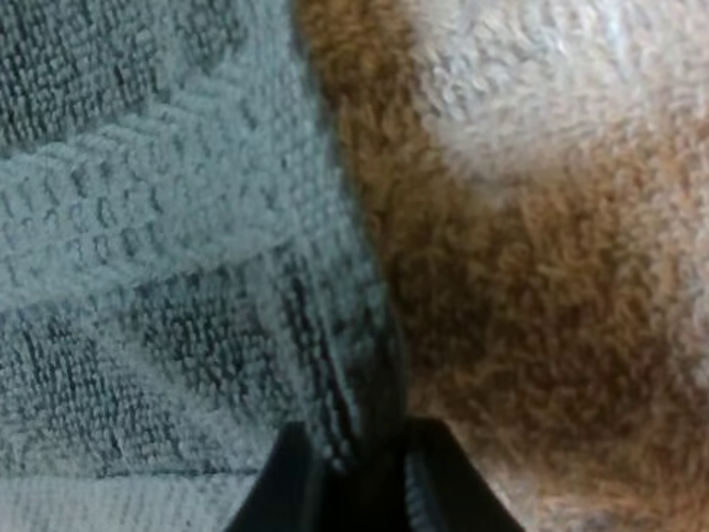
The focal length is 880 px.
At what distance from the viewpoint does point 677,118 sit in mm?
122

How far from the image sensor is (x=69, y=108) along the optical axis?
0.142 metres

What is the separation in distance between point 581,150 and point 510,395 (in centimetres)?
4.1

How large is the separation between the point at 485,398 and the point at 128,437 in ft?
0.205

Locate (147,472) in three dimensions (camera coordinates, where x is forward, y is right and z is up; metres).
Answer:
(0.157, -0.037, -0.037)

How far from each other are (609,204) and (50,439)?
0.349ft

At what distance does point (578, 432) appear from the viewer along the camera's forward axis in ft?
0.460

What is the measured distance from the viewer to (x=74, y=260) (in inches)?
5.74

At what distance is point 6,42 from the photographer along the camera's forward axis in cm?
14.0

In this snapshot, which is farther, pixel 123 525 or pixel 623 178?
pixel 123 525

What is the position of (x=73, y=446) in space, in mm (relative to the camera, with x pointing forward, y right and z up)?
(161, -51, -33)

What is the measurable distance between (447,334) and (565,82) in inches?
1.71

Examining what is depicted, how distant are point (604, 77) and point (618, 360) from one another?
0.136ft

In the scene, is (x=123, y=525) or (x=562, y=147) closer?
(x=562, y=147)

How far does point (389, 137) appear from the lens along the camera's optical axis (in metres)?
0.139

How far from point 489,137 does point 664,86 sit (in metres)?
0.025

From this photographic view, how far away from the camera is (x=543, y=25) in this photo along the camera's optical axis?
126 mm

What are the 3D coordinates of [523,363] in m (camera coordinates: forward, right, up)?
(0.141, 0.027, -0.015)

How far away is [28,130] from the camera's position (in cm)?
14.5

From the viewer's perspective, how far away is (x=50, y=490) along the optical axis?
16.7 centimetres
